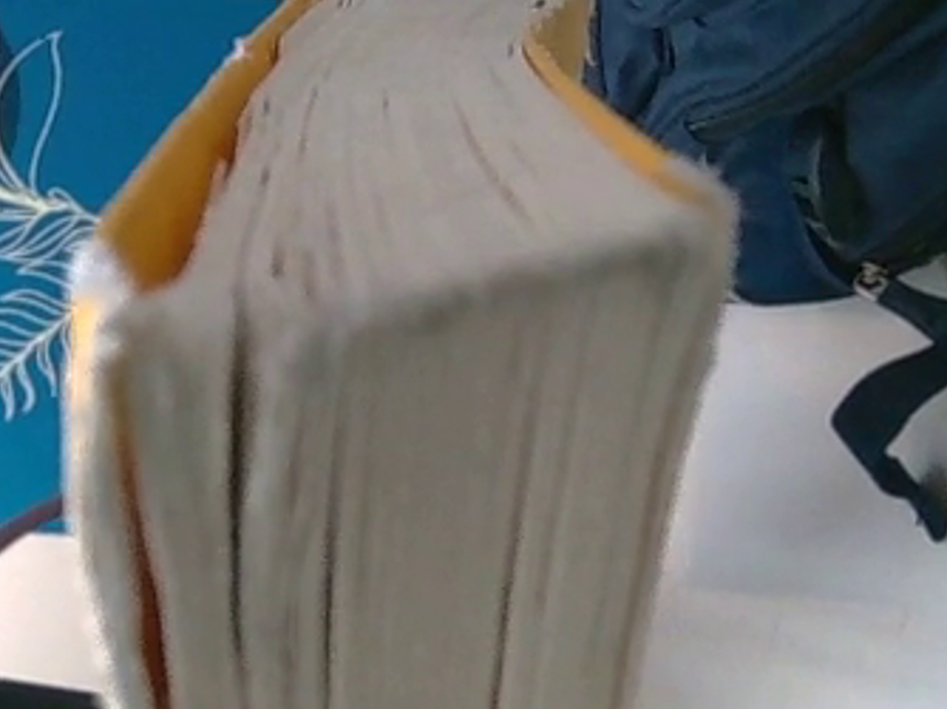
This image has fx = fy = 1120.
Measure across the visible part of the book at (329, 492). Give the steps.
True span ~ 2.6 cm
Edges: (70, 437), (657, 563)
Span in the image = sqrt((657 - 70)**2 + (563 - 437)**2) = 600 px
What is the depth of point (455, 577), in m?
0.048
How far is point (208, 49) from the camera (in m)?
0.824
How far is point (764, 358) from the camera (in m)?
0.464
